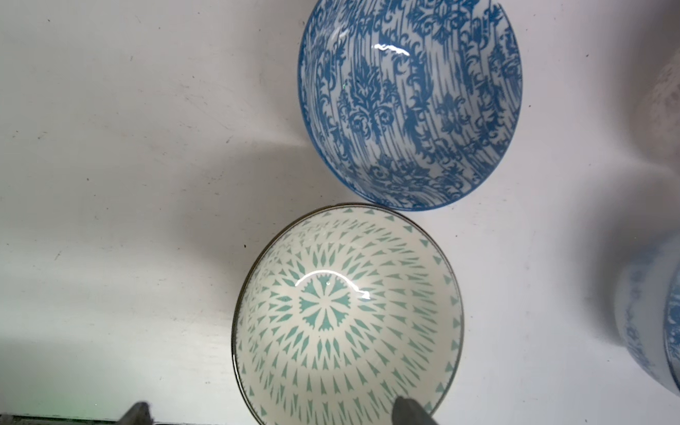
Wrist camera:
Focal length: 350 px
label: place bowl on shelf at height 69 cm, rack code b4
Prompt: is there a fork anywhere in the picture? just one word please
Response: no

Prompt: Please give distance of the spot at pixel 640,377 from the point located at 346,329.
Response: approx. 0.243 m

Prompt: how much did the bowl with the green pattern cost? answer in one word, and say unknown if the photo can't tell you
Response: unknown

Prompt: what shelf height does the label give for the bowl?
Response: 69 cm

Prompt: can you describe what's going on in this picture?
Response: a few patterned bowls sit on a white, slightly marked surface, seen from above. one is covered in blue floral designs and another is cream with small green shapes, while more dishes are partly cut off at the right. dark gripper tips poke in at the bottom edge.

